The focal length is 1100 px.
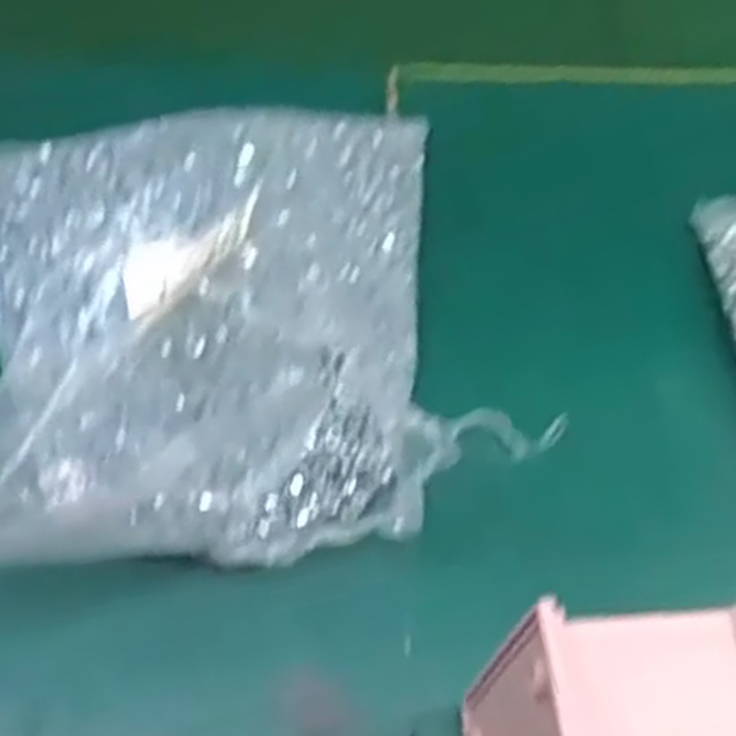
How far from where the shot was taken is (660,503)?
1.370ft

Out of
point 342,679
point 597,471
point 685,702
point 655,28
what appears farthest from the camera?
point 655,28

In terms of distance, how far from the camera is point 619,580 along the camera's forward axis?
40.6 cm

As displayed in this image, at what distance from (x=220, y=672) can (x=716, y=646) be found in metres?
0.17

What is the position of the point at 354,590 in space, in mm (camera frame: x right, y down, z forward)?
(-5, 81, 395)

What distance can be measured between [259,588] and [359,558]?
3.9cm

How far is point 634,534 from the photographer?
413 millimetres

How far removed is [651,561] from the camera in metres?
0.41

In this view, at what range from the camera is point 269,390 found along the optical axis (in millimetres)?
402

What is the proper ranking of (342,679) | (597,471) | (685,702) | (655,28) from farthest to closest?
(655,28), (597,471), (342,679), (685,702)

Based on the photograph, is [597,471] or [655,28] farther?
[655,28]

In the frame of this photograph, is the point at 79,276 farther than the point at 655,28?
No

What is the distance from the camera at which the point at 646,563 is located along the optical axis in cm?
40.8

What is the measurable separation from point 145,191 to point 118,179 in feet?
0.05

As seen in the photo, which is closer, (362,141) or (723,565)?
(723,565)

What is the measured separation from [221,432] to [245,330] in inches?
1.53

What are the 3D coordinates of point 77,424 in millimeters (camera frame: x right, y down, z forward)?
(-102, 20, 382)

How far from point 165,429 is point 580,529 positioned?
0.522ft

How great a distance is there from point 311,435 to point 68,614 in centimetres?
10.7

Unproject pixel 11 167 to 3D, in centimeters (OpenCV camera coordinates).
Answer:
(-14.8, -8.3, 45.4)

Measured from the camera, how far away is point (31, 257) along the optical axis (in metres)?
0.42

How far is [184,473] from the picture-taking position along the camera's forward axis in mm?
391

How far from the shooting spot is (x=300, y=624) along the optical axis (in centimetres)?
38.3
